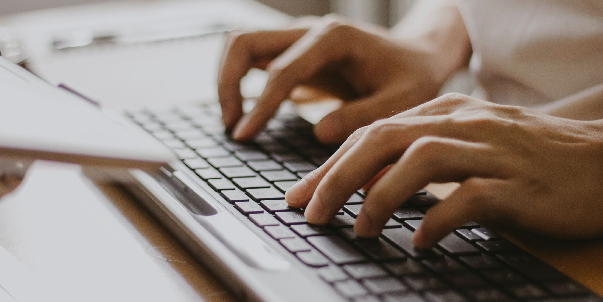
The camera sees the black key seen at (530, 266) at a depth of 0.38 m.
